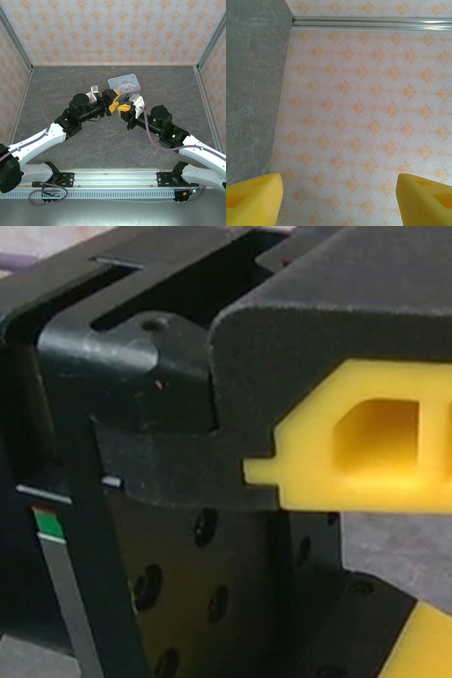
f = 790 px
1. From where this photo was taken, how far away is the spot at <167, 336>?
91 millimetres
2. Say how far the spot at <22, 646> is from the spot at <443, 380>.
588 millimetres
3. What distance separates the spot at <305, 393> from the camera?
86 millimetres
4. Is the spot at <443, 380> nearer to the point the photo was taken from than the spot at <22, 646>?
Yep
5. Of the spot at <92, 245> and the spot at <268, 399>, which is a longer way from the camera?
The spot at <92, 245>
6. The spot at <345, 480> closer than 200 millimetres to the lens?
Yep
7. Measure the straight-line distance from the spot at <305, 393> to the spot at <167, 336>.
17 millimetres
